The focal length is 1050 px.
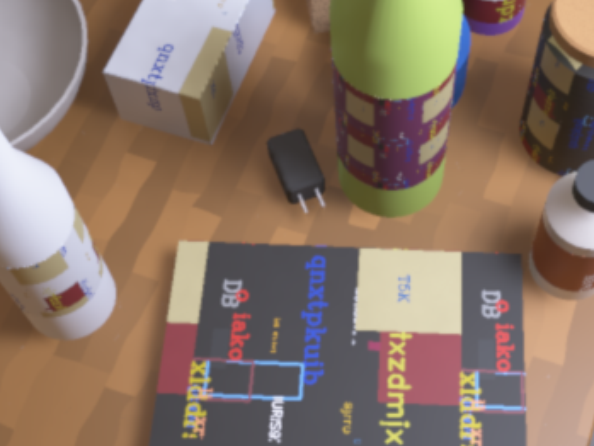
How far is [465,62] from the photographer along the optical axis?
745 millimetres

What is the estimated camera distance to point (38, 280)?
630 mm

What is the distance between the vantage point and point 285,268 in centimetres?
70.7

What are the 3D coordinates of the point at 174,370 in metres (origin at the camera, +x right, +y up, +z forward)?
(-0.077, -0.093, 0.680)

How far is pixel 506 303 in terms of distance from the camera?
68.5 centimetres

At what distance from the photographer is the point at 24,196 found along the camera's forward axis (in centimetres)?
57.7

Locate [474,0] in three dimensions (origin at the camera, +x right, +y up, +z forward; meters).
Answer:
(0.133, 0.167, 0.778)

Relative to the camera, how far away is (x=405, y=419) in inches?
25.78

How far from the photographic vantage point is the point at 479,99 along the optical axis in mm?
782

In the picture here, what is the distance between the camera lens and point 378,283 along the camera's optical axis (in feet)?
2.289

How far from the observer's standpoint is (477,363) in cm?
66.8
